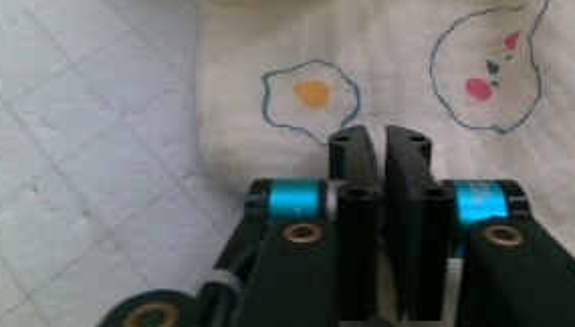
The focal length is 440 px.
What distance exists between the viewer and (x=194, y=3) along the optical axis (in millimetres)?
140

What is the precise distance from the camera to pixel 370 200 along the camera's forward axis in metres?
0.07

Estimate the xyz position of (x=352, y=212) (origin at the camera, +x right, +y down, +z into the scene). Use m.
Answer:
(0.011, 0.008, 0.075)

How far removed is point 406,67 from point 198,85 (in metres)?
0.06

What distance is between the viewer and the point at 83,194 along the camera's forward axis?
0.11 metres

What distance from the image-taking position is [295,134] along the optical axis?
0.343 feet

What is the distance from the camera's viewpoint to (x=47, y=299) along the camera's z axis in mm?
105

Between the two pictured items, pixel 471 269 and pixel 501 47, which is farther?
pixel 501 47

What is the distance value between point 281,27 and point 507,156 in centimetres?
7.1

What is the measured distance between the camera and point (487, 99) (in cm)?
11.3

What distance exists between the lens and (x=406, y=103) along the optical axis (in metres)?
0.11

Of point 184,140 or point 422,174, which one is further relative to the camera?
point 184,140

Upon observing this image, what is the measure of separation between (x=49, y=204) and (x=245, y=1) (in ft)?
0.25

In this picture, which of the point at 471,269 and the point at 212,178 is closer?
the point at 471,269

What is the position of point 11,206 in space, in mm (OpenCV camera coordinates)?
(-66, 10, 113)

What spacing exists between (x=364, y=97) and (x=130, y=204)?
65mm

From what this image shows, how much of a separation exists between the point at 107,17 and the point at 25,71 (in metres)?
0.03

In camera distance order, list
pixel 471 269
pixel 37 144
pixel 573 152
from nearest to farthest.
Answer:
pixel 471 269 → pixel 573 152 → pixel 37 144

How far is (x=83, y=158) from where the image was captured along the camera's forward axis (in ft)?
0.39

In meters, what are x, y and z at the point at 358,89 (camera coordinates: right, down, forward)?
(0.019, -0.019, 0.114)

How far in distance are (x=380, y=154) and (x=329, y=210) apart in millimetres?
31

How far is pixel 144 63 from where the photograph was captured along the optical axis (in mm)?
130

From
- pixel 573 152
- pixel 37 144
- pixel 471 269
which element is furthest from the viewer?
pixel 37 144
